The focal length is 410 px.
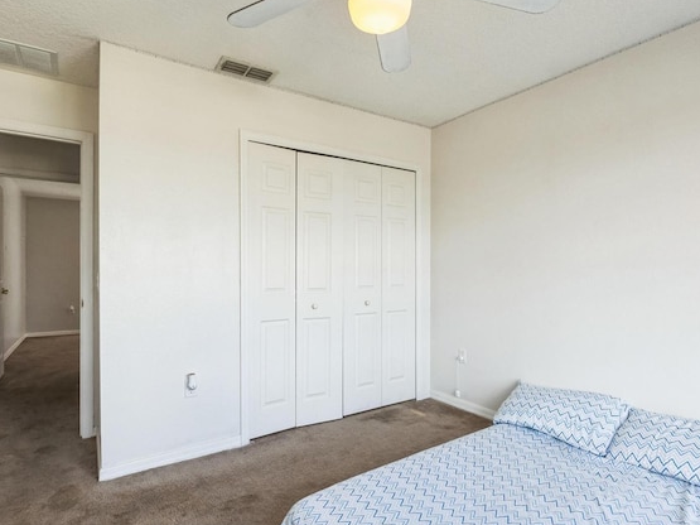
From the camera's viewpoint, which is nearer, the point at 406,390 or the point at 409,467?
the point at 409,467

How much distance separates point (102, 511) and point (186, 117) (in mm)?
2239

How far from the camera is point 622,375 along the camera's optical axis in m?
2.34

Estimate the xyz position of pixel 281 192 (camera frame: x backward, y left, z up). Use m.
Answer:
(-3.02, 0.50, 0.52)

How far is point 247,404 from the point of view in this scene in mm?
2832

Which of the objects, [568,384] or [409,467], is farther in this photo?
[568,384]

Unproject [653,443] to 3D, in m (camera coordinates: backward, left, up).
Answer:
(-1.92, -1.47, -0.87)

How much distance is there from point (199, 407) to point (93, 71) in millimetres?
2289

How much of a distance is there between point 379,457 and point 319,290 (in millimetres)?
1256

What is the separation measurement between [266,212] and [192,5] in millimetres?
1298

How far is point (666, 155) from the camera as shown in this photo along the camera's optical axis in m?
2.17

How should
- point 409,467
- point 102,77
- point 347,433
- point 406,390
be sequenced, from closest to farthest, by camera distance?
point 409,467 → point 102,77 → point 347,433 → point 406,390

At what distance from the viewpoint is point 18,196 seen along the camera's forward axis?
6176 mm

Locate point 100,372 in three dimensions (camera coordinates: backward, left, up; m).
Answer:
(-2.38, 1.43, -0.63)

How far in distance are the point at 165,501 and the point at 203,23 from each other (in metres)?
2.51

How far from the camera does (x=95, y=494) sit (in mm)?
2201

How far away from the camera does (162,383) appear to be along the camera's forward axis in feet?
8.35

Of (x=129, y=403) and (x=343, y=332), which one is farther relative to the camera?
(x=343, y=332)

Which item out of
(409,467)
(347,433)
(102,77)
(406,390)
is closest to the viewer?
(409,467)

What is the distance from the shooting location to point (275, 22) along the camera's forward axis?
2155 mm

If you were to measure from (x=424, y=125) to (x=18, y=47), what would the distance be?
290 centimetres

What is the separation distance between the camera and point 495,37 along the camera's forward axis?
2.25 m

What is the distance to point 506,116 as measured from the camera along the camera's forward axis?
3.08 m
